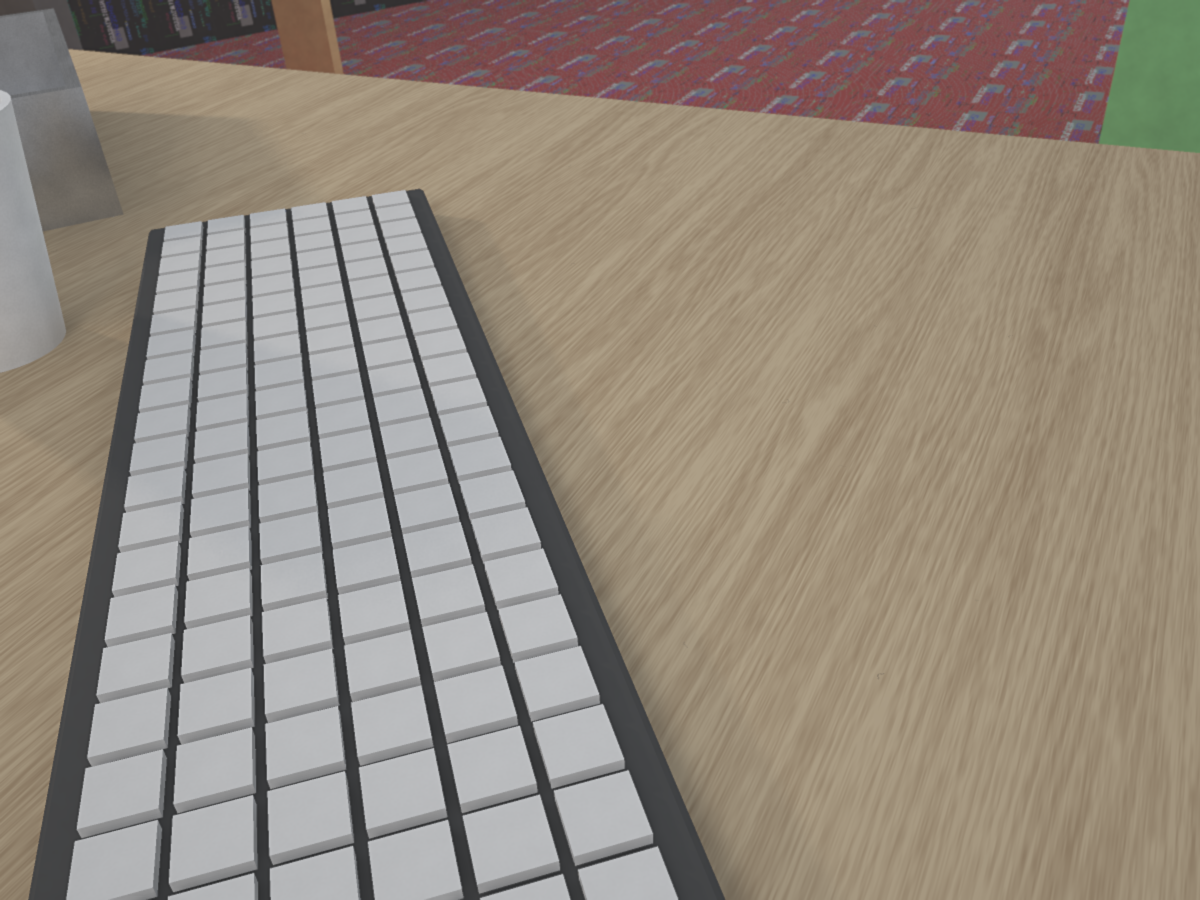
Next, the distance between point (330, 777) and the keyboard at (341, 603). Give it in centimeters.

Approximately 5.5 centimetres

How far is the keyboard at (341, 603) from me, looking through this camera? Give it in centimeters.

Approximately 26.6 centimetres

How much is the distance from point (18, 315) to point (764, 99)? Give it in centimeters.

Approximately 277.8 centimetres

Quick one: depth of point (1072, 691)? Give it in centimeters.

Approximately 25.1 centimetres

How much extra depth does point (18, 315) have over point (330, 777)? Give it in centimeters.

Approximately 18.6 centimetres

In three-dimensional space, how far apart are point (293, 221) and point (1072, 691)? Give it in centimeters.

Approximately 38.2 centimetres

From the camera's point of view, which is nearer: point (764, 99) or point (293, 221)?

Point (293, 221)

